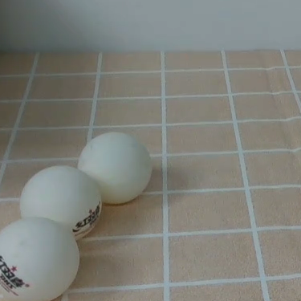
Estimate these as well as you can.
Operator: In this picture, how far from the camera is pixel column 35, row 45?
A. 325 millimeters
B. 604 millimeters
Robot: B
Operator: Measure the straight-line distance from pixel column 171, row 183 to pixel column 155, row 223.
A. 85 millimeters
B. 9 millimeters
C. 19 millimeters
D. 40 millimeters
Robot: D
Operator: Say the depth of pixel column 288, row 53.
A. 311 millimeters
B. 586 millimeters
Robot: B
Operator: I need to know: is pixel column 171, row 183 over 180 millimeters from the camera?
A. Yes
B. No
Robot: A
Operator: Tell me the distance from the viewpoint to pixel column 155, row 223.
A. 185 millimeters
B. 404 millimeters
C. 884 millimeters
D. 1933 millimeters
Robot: B
